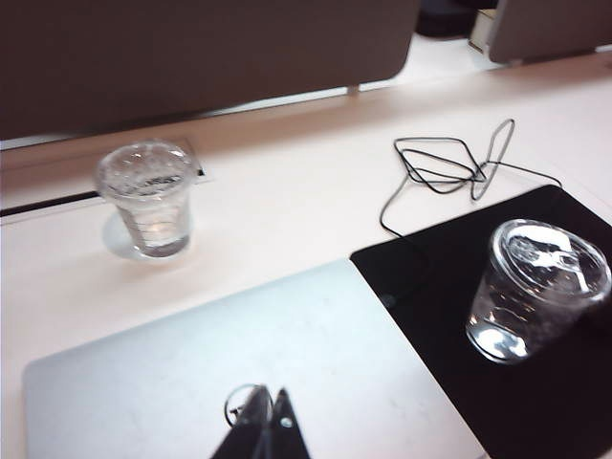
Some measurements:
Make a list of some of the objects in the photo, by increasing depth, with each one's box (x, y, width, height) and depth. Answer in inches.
clear plastic cup: [466, 219, 146, 144]; 13.9 in
silver laptop: [24, 260, 459, 199]; 15.2 in
black mat: [351, 186, 261, 273]; 16.0 in
clear plastic cup: [96, 140, 101, 117]; 16.7 in
dark desk divider panel: [0, 0, 418, 140]; 21.7 in
black cable: [379, 119, 183, 181]; 25.7 in
dark desk divider panel: [488, 0, 124, 62]; 34.2 in

